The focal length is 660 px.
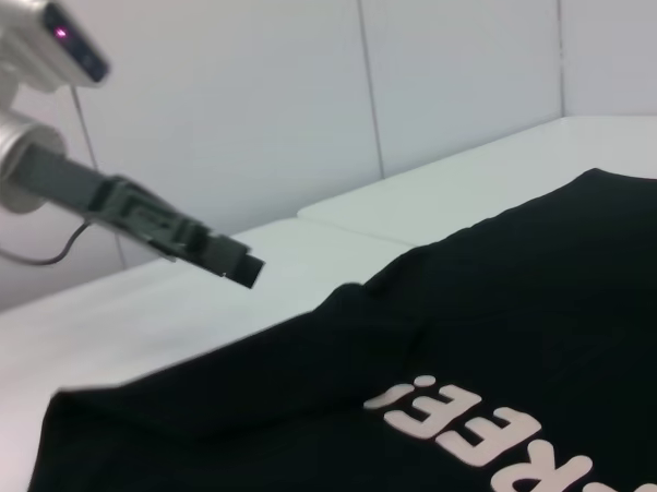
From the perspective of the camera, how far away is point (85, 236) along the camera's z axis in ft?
2.685

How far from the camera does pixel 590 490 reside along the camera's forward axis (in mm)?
305

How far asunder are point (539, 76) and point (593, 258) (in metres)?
0.662

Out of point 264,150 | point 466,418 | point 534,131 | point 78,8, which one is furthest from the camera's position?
point 534,131

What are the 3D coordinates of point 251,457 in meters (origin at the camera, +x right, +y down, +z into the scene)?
(-0.043, 0.119, 0.374)

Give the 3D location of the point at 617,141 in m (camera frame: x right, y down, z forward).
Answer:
(0.420, -0.152, 0.963)

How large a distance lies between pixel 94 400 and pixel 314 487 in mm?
186

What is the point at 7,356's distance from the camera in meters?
0.597

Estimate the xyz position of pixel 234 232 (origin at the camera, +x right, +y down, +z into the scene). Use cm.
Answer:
(-13.0, -1.8, 90.9)

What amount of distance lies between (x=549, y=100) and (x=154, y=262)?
750mm

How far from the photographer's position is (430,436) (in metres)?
0.365

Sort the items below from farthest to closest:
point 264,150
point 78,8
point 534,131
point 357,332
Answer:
point 534,131 → point 264,150 → point 78,8 → point 357,332

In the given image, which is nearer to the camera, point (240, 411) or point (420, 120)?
point (240, 411)

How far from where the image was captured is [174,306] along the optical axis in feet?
2.103

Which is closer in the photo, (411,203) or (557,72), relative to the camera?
(411,203)

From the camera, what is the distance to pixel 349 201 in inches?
35.95

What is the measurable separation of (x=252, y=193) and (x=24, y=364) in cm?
41.1

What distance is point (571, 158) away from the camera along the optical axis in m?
0.914

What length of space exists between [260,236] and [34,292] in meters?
0.274

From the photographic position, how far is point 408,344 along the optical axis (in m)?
0.471

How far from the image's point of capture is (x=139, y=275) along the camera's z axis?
758 mm

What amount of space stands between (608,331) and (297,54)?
60.2 cm

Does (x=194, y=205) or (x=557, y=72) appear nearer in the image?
(x=194, y=205)
